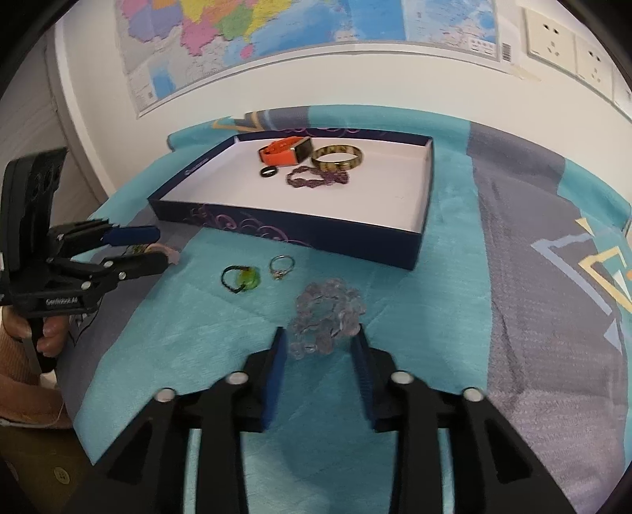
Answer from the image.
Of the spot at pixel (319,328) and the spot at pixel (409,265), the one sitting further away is the spot at pixel (409,265).
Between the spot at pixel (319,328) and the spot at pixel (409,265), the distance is 3 inches.
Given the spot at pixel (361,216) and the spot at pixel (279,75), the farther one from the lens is the spot at pixel (279,75).
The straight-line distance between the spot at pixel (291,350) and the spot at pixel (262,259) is 3 inches.
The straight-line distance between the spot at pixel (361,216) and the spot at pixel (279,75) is 13 inches.
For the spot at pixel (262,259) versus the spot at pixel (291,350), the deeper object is the spot at pixel (262,259).
